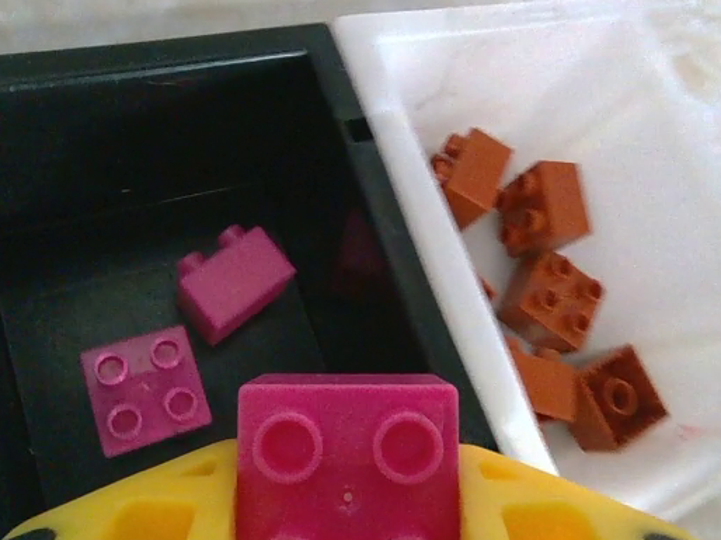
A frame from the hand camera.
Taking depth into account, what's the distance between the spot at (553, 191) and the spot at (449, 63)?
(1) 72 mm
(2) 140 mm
(1)
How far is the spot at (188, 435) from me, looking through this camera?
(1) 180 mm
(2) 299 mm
(1)
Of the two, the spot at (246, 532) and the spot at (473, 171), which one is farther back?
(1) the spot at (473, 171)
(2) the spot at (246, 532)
(1)
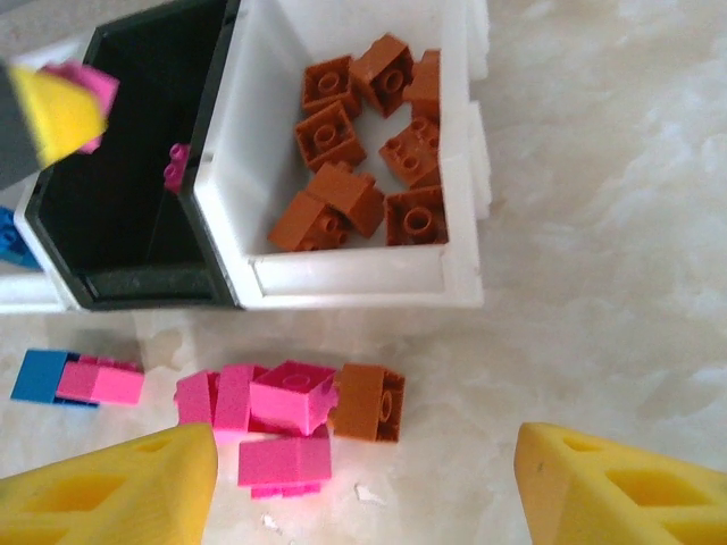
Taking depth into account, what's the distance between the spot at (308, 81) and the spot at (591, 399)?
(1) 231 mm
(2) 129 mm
(1)
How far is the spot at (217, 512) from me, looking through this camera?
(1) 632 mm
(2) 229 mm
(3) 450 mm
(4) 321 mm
(2)
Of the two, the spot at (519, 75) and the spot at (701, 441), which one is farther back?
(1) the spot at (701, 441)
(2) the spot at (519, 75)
(2)
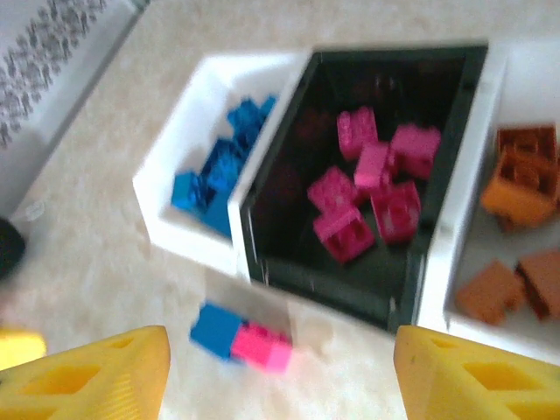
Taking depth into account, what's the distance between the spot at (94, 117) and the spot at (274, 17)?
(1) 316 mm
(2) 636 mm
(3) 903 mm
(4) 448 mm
(1)
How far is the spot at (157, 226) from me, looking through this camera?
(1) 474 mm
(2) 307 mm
(2)
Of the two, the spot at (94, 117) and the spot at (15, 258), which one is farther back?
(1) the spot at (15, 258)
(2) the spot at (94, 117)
(2)
